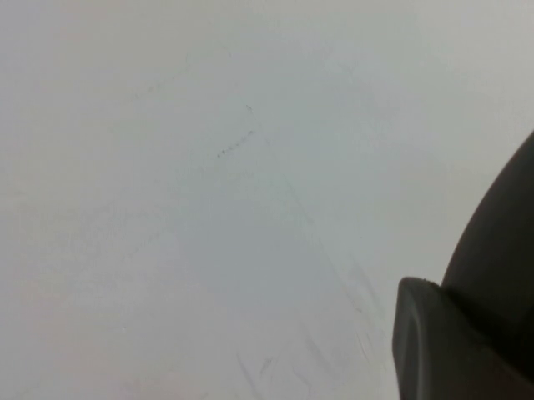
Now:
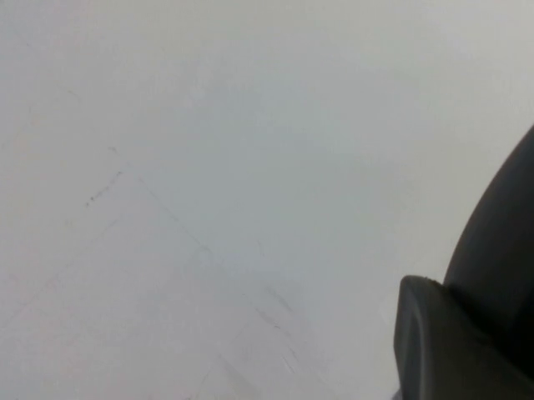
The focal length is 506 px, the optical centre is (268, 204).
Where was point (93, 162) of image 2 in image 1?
[226, 114]
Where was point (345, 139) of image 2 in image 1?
[456, 133]
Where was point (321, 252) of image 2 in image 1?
[412, 240]
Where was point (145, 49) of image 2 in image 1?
[292, 13]
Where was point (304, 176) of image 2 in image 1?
[410, 162]
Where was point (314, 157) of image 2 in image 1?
[424, 146]
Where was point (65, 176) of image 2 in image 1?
[201, 122]
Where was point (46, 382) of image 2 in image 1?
[150, 312]
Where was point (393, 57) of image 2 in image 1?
[516, 58]
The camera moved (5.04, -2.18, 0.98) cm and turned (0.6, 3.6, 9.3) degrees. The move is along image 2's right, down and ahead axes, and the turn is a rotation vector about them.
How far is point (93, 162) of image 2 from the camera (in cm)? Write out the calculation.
Same point in image 1: (226, 114)
Lens distortion: small
Without the rotation = (226, 114) rotated by (-0.6, -3.6, -9.3) degrees = (180, 129)
Disparity in x = 180 − 93 = 87 px
Pixels from centre = 180 − 268 = -88 px
Depth = (focal length × move right − pixels from centre × move ahead) ÷ disparity = (506 × 5.04 − (-88) × 0.98) ÷ 87 = (2550.24 − (-86.24)) ÷ 87 = 2636.48 ÷ 87 = 30.3 cm
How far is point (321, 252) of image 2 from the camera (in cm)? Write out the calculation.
Same point in image 1: (412, 240)
Lens distortion: small
Without the rotation = (412, 240) rotated by (-0.6, -3.6, -9.3) degrees = (383, 224)
Disparity in x = 383 − 321 = 62 px
Pixels from centre = 383 − 268 = 115 px
Depth = (focal length × move right − pixels from centre × move ahead) ÷ disparity = (506 × 5.04 − 115 × 0.98) ÷ 62 = (2550.24 − 112.7) ÷ 62 = 2437.54 ÷ 62 = 39.3 cm
